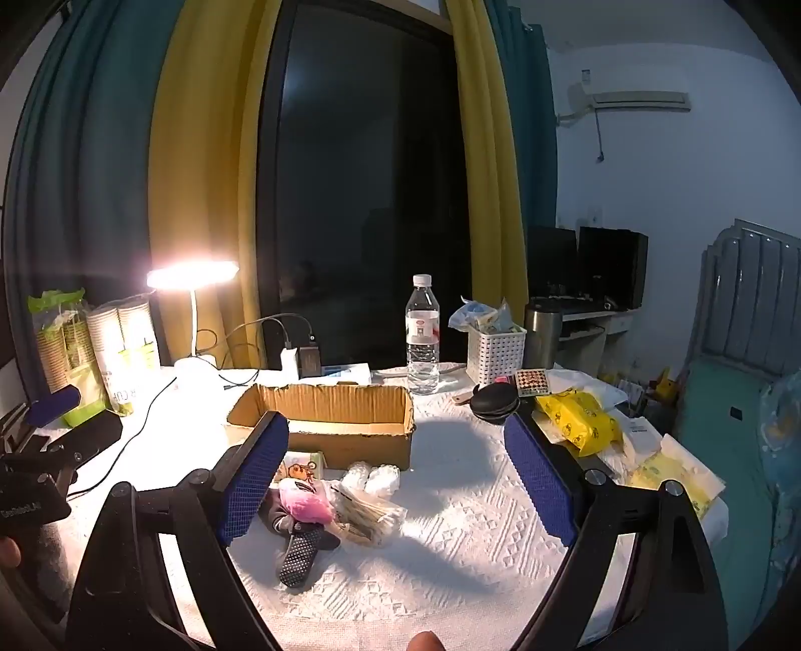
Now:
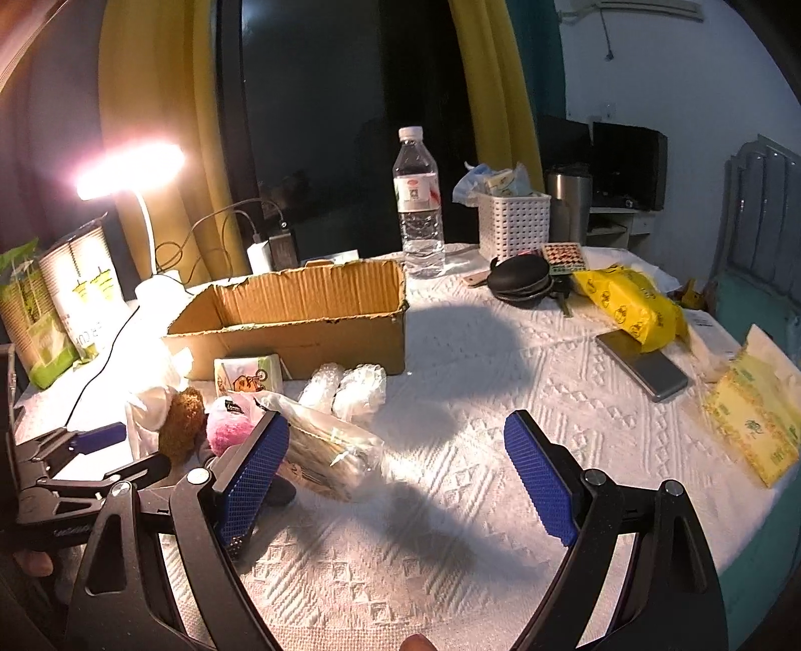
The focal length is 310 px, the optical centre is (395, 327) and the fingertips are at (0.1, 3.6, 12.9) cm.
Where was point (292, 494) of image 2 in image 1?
[337, 543]
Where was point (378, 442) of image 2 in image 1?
[404, 510]
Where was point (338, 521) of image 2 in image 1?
[369, 558]
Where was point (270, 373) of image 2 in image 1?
[318, 464]
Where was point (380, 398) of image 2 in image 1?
[396, 486]
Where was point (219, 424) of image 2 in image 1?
[296, 497]
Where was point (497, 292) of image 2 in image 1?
[476, 412]
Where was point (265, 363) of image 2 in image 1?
[315, 458]
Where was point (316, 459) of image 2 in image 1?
[366, 519]
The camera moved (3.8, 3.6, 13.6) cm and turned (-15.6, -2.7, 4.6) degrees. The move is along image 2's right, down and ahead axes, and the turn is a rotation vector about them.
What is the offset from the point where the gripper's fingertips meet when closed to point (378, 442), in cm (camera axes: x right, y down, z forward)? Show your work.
In image 1: (404, 510)
Lens distortion: significant, but it mostly cancels in the depth
Without the rotation = (404, 510) rotated by (15.6, 2.7, -4.6) degrees = (427, 409)
Disparity in x = 427 − 378 = 49 px
Pixels from centre = 427 − 395 = 32 px
Depth = (focal length × move right − pixels from centre × move ahead) / disparity = (310 × 3.8 − 32 × 13.6) / 49 = (1178 − 435.2) / 49 = 742.8 / 49 = 15.2 cm
Right of the camera ≈ -0.9 cm
Down from the camera ≈ 5.9 cm
From the fingertips = (right, down, depth) − fingertips = (-0.9, 5.9, 15.2) − (0.1, 3.6, 12.9) = (-1.0, 2.3, 2.3) cm
If I closed now, would that point be between the fingertips? no
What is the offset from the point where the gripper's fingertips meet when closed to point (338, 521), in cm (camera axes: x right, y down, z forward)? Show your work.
In image 1: (369, 558)
Lens distortion: too large to triangulate
Estimated depth ≈ 16.6 cm
Right of the camera ≈ -3.6 cm
Down from the camera ≈ 12.2 cm
From the fingertips = (right, down, depth) − fingertips = (-3.6, 12.2, 16.6) − (0.1, 3.6, 12.9) = (-3.7, 8.6, 3.7) cm
If I closed now, would that point be between the fingertips? no
